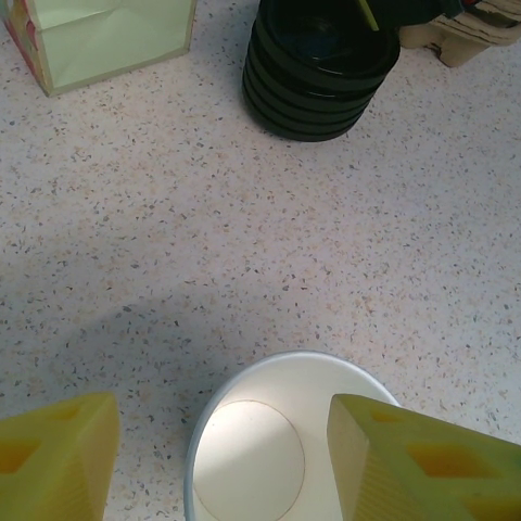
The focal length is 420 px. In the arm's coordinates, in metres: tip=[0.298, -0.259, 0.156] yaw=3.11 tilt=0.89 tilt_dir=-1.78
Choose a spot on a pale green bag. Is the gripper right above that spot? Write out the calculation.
Pale green bag: at (98, 37)
Where the gripper would land: (165, 426)
Error right in the picture ≈ -0.059 m
Error up in the picture ≈ 0.222 m
Picture right, in the arm's axes = (cos(yaw), sin(yaw)) = (cos(3.11), sin(3.11)) = (-1.000, 0.032)
Picture up, in the arm's axes = (-sin(yaw), cos(yaw)) = (-0.032, -1.000)
Move = error right · picture right + error up · picture up = -0.059 · (-1.000, 0.032) + 0.222 · (-0.032, -1.000) = (0.052, -0.224) m
Target = tip + move = (0.298, -0.259) + (0.052, -0.224) = (0.350, -0.483) m
Length of the move = √(0.052² + (-0.224)²) = 0.230 m
Lined up (within 0.02 m)? 0.230 ≥ 0.02, so no
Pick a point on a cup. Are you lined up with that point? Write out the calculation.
Cup: at (288, 434)
Where the gripper would land: (165, 426)
Error right in the picture ≈ 0.067 m
Error up in the picture ≈ -0.003 m
Picture right, in the arm's axes = (cos(yaw), sin(yaw)) = (cos(3.11), sin(3.11)) = (-1.000, 0.032)
Picture up, in the arm's axes = (-sin(yaw), cos(yaw)) = (-0.032, -1.000)
Move = error right · picture right + error up · picture up = 0.067 · (-1.000, 0.032) + (-0.003) · (-0.032, -1.000) = (-0.067, 0.005) m
Target = tip + move = (0.298, -0.259) + (-0.067, 0.005) = (0.231, -0.254) m
Length of the move = √((-0.067)² + 0.005²) = 0.067 m
Lined up (within 0.02 m)? 0.067 ≥ 0.02, so no
